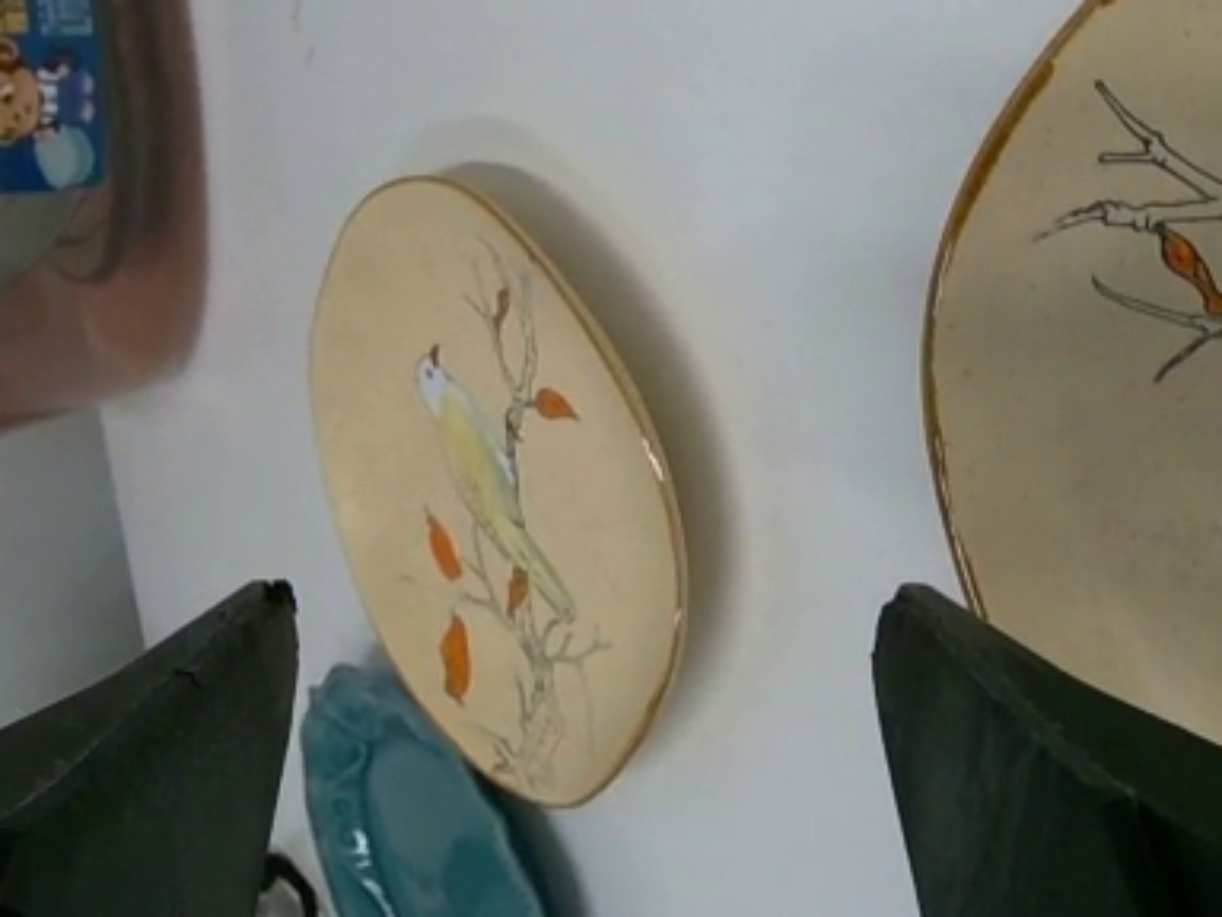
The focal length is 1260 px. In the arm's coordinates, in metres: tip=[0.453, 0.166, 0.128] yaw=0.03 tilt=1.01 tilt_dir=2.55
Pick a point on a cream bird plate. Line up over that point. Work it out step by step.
Cream bird plate: pixel (498, 485)
Spot straight below the gripper: (1146, 399)
Offset right in the picture ≈ -0.216 m
Offset up in the picture ≈ -0.086 m
Picture right, in the arm's axes = (cos(yaw), sin(yaw)) = (cos(0.03), sin(0.03)) = (1.000, 0.030)
Picture up, in the arm's axes = (-sin(yaw), cos(yaw)) = (-0.030, 1.000)
Move = offset right × picture right + offset up × picture up = -0.216 × (1.000, 0.030) + (-0.086) × (-0.030, 1.000) = (-0.213, -0.092) m
Target = tip + move = (0.453, 0.166) + (-0.213, -0.092) = (0.240, 0.074) m
Distance to move = √((-0.213)² + (-0.092)²) = 0.232 m
Lined up before the move (within 0.02 m)? 0.232 ≥ 0.02, so no
